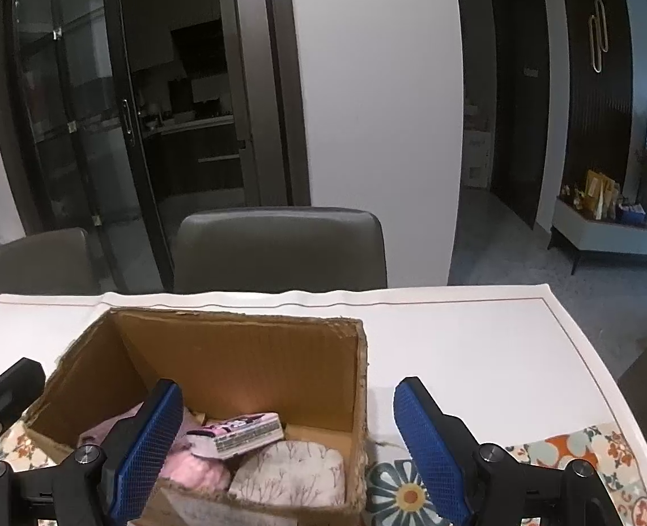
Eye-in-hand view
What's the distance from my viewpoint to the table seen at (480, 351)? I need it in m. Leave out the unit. 0.415
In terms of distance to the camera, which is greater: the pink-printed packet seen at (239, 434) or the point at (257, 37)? point at (257, 37)
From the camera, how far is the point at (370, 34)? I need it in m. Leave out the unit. 1.010
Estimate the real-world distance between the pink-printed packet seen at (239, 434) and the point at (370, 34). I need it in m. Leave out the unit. 1.219
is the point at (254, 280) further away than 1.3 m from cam No
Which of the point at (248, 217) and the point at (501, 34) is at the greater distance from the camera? point at (501, 34)
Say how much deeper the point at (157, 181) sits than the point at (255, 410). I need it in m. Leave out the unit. 2.856
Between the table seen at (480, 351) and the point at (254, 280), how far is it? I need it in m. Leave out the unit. 0.374
